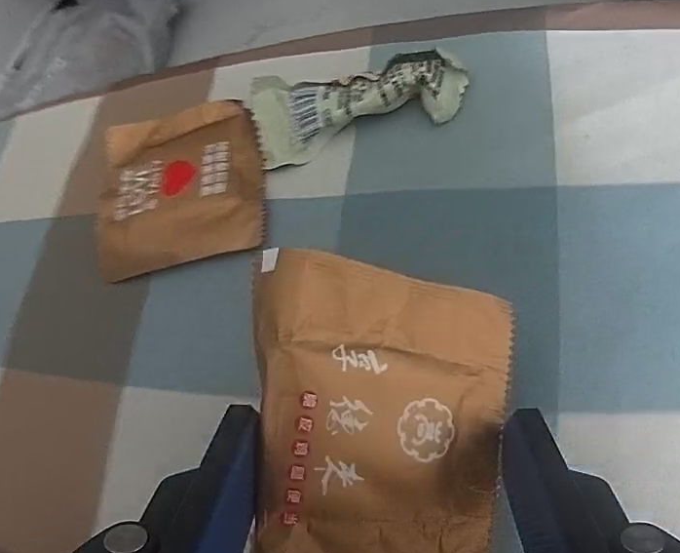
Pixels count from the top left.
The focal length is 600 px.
Q: Need depth of point (58, 381) from the camera. (in inches) Round it.
A: 7 in
Q: Report the depth value at point (325, 5). (in inches) Round it.
A: 37 in
Q: Please report the distance between the lens and point (651, 396). (in inches) Round it.
A: 5 in
Q: Depth to point (440, 400), please. (in inches) Round it.
A: 5 in
Q: Roughly how far is point (661, 335) from point (350, 264) in the actual scene? (in inches) Round it.
A: 3 in
